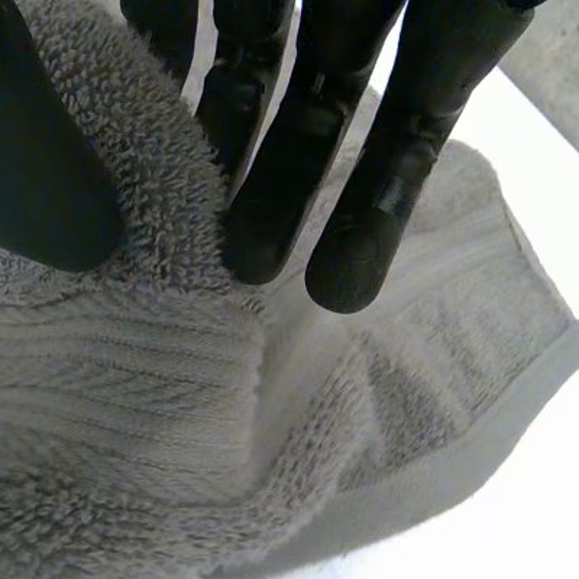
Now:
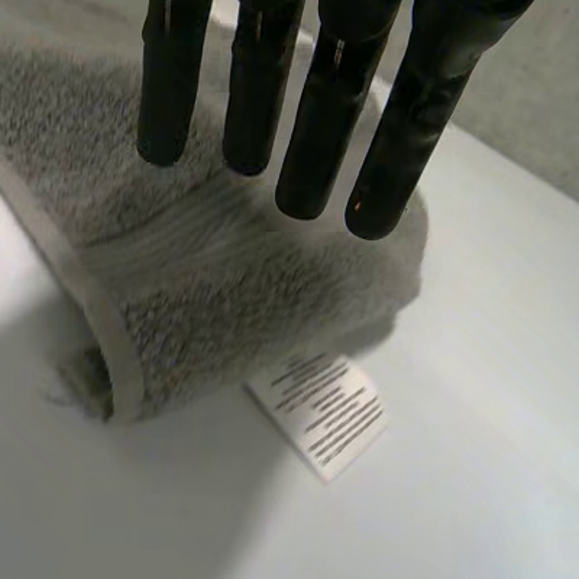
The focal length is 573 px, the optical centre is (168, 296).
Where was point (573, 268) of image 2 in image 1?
out of view
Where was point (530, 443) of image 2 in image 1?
out of view
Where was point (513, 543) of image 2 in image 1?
out of view
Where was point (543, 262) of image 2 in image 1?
out of view
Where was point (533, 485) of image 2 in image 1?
out of view
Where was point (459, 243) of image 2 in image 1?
[572, 378]
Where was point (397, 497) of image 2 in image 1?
out of view
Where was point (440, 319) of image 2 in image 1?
[509, 483]
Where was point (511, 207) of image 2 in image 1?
out of view
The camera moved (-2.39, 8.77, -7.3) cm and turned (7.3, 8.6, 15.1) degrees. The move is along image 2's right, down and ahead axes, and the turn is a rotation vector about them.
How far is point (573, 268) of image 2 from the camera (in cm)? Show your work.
In image 1: out of view, so can't triangulate
Depth by eye: about 53.2 cm
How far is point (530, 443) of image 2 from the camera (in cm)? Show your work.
In image 1: out of view, so can't triangulate
Depth by eye: about 37.0 cm
